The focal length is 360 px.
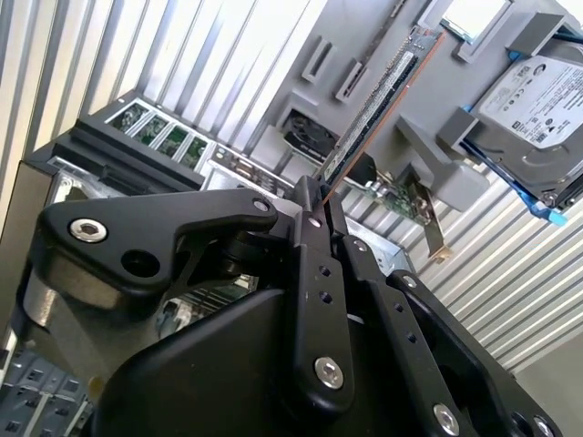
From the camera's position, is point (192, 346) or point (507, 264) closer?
point (192, 346)

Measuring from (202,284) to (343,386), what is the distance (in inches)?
2.03

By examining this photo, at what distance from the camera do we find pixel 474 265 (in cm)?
46.4

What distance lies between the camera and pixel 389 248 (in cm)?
43.9

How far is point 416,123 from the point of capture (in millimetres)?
358

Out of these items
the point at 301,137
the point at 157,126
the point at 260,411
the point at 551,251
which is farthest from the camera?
the point at 551,251

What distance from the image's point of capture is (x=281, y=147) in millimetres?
377

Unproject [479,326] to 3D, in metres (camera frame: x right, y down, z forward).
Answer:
(0.278, 0.160, 0.526)

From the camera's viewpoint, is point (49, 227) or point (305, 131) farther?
point (305, 131)

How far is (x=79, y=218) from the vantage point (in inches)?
2.76

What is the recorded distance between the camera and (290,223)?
0.12 m

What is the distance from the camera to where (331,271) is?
0.10 meters

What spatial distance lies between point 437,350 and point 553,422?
29mm

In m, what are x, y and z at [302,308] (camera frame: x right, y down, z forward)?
(0.003, 0.019, 0.077)

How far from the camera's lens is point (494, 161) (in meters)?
0.30

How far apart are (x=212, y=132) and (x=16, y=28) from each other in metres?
0.19

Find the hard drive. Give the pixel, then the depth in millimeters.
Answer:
(536,101), 281 millimeters

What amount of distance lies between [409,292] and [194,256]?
0.213ft
